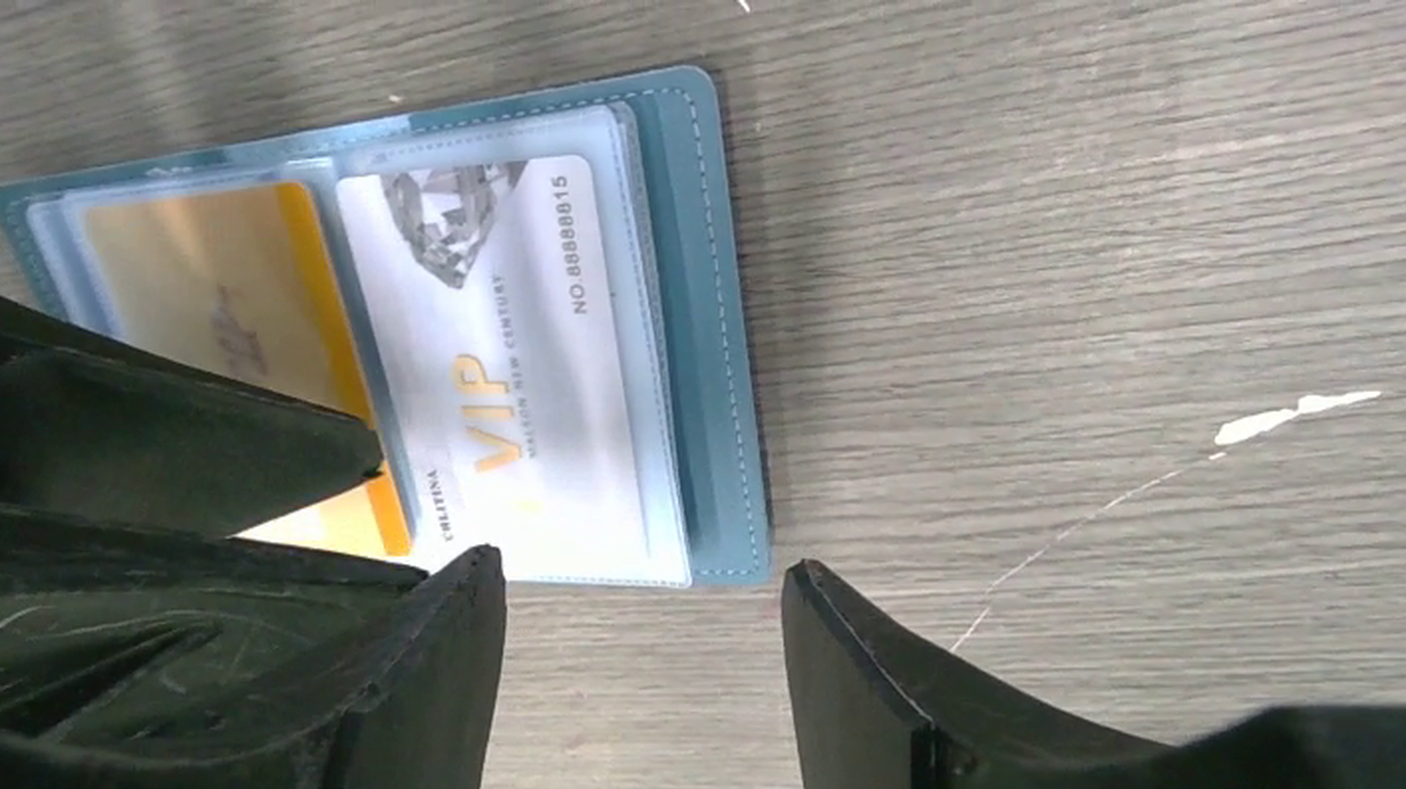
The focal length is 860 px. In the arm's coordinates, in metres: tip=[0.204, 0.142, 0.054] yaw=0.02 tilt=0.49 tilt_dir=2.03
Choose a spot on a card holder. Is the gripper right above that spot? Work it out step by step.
Card holder: pixel (428, 203)
Where the gripper would land: (677, 499)
Error right in the image ≈ -0.049 m
Error up in the image ≈ 0.057 m
Image right, in the arm's axes = (cos(yaw), sin(yaw)) = (cos(0.02), sin(0.02)) = (1.000, 0.020)
Image up, in the arm's axes = (-sin(yaw), cos(yaw)) = (-0.020, 1.000)
Move = error right × image right + error up × image up = -0.049 × (1.000, 0.020) + 0.057 × (-0.020, 1.000) = (-0.050, 0.056) m
New position = tip + move = (0.204, 0.142) + (-0.050, 0.056) = (0.154, 0.198) m
Distance to move = √((-0.050)² + 0.056²) = 0.075 m
Lined up (within 0.02 m)? 0.075 ≥ 0.02, so no
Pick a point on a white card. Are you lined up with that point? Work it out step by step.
White card: pixel (476, 237)
Where the gripper would land: (677, 499)
Error right in the image ≈ -0.040 m
Error up in the image ≈ 0.051 m
Image right, in the arm's axes = (cos(yaw), sin(yaw)) = (cos(0.02), sin(0.02)) = (1.000, 0.020)
Image up, in the arm's axes = (-sin(yaw), cos(yaw)) = (-0.020, 1.000)
Move = error right × image right + error up × image up = -0.040 × (1.000, 0.020) + 0.051 × (-0.020, 1.000) = (-0.041, 0.050) m
New position = tip + move = (0.204, 0.142) + (-0.041, 0.050) = (0.163, 0.192) m
Distance to move = √((-0.041)² + 0.050²) = 0.065 m
Lined up (within 0.02 m)? 0.065 ≥ 0.02, so no
